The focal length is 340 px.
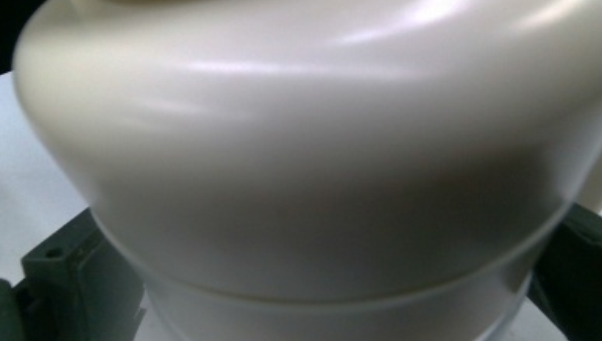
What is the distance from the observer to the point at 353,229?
0.056 metres

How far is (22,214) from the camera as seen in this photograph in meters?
0.180

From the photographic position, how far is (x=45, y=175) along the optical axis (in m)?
0.204

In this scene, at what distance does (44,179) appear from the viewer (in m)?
0.200

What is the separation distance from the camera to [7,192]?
7.70 inches

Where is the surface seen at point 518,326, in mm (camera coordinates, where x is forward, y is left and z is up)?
(110, -70, -50)

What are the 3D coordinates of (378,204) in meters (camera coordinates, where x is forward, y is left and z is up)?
(0.057, -0.013, -0.006)

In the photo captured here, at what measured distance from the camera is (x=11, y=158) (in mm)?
220

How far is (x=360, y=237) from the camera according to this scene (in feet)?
0.184

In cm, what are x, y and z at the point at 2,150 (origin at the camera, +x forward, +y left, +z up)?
(22.9, 20.9, 1.4)

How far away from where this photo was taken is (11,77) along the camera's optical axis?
0.322 metres

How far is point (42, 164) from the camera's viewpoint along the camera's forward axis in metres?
0.212
